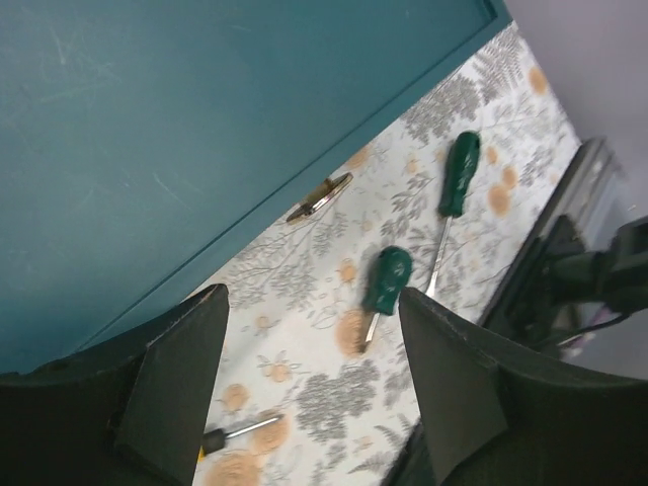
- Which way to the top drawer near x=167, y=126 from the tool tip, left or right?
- Looks like left.
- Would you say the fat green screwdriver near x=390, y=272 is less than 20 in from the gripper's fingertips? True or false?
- True
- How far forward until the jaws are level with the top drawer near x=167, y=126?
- The top drawer near x=167, y=126 is 1.2 in ahead.
